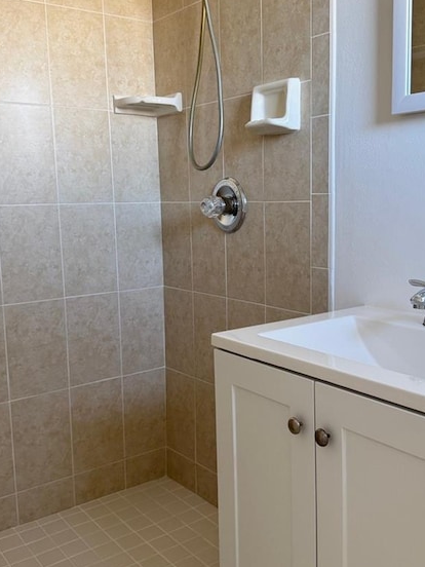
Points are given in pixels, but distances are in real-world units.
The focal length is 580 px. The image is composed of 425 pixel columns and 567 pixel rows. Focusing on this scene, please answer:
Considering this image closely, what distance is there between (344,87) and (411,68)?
0.23 m

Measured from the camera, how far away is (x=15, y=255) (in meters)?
2.09

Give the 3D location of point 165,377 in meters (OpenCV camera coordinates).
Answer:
(-0.19, 0.39, 2.47)

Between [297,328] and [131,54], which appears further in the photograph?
[131,54]

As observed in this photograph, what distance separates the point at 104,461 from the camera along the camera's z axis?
235 centimetres

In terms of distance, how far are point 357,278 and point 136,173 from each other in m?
1.10

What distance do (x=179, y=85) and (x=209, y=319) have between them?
2.90 ft

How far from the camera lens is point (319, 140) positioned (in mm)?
1642

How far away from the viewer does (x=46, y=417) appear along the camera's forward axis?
87.0 inches

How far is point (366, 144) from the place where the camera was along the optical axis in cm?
151

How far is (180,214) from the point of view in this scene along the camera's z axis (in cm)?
228

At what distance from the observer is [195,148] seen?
2138 millimetres

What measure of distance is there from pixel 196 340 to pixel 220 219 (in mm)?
505

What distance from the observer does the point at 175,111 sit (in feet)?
7.25

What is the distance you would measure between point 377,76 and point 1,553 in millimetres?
1913

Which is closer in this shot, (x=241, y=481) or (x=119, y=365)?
(x=241, y=481)

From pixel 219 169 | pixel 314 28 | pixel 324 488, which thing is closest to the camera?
pixel 324 488

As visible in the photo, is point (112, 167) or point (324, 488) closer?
point (324, 488)

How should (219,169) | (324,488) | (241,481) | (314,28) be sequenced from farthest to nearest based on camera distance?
(219,169), (314,28), (241,481), (324,488)

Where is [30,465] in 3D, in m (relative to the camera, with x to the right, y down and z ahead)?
(-0.67, 0.67, 2.20)

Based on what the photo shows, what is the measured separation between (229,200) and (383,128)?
2.10 feet

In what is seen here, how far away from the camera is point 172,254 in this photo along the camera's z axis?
235cm

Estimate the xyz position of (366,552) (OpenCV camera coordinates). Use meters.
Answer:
(0.27, 0.47, 1.01)
